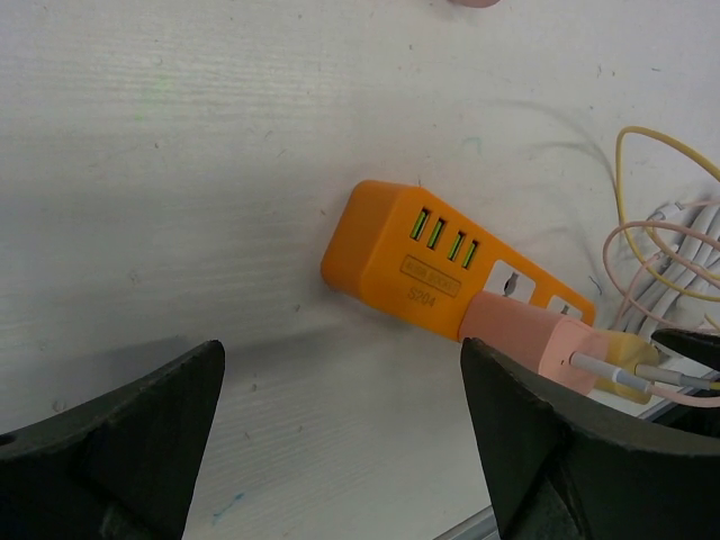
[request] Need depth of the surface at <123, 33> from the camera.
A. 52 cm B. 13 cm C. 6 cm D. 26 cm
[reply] B
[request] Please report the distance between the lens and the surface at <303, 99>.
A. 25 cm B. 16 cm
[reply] B
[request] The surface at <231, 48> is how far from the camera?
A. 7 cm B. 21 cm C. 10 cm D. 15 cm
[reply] D
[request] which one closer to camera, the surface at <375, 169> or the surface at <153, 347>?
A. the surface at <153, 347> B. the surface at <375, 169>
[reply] A
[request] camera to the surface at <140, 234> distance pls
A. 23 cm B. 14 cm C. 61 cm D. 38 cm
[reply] B
